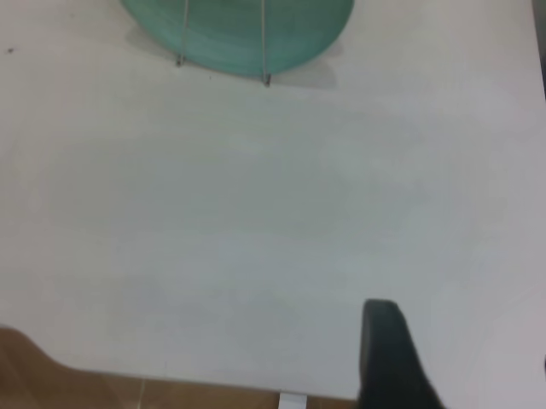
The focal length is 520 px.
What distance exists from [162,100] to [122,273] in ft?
0.550

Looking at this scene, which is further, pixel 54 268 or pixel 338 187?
pixel 338 187

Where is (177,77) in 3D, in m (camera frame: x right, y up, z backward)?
(-0.087, 0.125, -0.498)

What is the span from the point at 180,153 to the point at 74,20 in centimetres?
18.0

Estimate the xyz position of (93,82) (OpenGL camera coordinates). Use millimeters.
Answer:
(-163, 118, -486)

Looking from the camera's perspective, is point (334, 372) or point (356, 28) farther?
point (356, 28)

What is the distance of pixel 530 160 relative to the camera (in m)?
0.502

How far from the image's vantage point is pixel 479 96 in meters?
0.526

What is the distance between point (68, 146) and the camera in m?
0.458

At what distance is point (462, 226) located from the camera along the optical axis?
0.468 meters

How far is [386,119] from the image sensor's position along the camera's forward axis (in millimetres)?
504

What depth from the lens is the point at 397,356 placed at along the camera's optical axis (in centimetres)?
9.7

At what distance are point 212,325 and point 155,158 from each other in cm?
15.7

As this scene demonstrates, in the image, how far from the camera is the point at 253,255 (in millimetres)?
437

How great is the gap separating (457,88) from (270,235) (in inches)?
9.91

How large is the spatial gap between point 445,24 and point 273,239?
31.2 centimetres

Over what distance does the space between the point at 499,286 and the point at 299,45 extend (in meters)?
0.281

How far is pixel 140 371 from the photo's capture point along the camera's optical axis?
0.393 meters

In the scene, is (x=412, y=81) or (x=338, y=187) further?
(x=412, y=81)

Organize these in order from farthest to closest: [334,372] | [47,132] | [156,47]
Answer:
[156,47]
[47,132]
[334,372]

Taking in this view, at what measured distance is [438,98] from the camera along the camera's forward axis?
0.520m

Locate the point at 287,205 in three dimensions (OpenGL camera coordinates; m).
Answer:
(0.016, 0.003, -0.458)

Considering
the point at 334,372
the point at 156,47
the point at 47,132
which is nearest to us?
the point at 334,372
